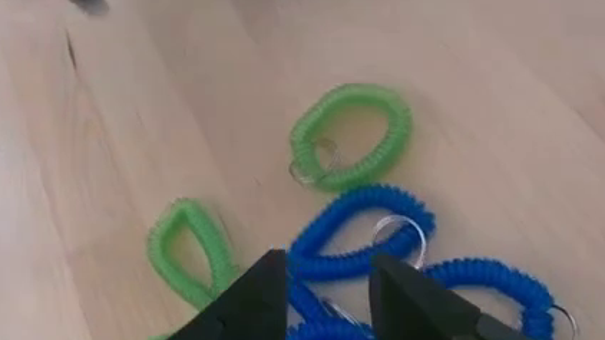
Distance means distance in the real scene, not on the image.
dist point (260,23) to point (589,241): 192 mm.
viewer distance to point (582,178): 189 mm.
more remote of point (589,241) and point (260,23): Point (260,23).
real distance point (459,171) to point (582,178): 46 mm.
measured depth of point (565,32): 216 mm.
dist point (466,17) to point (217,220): 154 mm.
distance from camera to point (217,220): 223 mm.
